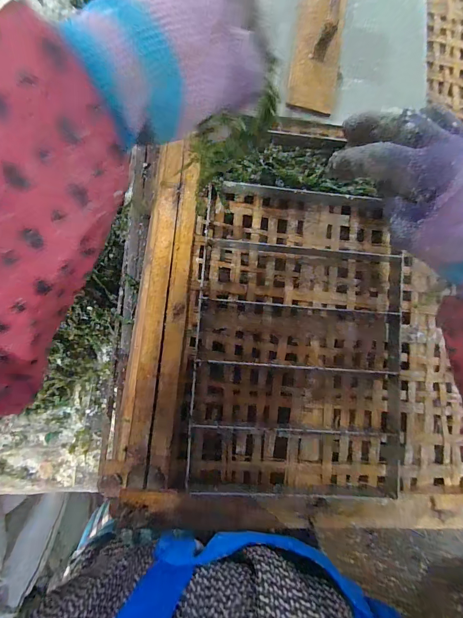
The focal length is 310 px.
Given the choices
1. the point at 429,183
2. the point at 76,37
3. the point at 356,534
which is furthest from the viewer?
the point at 356,534

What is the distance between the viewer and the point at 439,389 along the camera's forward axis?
0.324 m

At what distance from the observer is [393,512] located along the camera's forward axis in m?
0.302

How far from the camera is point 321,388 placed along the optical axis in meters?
0.313

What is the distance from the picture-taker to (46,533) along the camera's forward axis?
2.614 feet

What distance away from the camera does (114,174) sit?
151 mm

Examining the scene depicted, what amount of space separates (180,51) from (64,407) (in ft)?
1.397

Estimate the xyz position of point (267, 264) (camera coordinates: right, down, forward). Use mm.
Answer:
(37, -46, 321)

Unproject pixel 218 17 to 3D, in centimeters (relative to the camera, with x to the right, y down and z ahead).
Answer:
(-0.6, -12.8, 13.5)

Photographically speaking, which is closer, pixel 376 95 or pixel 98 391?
pixel 376 95

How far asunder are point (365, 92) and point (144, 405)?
1.308 ft

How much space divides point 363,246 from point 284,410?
0.192 m

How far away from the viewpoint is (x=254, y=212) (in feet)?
1.068

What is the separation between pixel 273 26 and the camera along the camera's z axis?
322 millimetres

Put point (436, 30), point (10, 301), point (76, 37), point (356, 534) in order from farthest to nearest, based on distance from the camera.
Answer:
point (356, 534) > point (436, 30) > point (10, 301) > point (76, 37)

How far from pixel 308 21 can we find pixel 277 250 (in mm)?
243

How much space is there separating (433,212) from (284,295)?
15.3 centimetres

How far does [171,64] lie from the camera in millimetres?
133

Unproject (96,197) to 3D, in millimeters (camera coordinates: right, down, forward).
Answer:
(-65, -54, 148)

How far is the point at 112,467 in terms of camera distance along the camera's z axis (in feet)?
0.980

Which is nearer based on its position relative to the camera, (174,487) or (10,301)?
(10,301)

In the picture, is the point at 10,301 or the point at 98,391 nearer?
the point at 10,301

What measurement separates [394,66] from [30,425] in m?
0.618
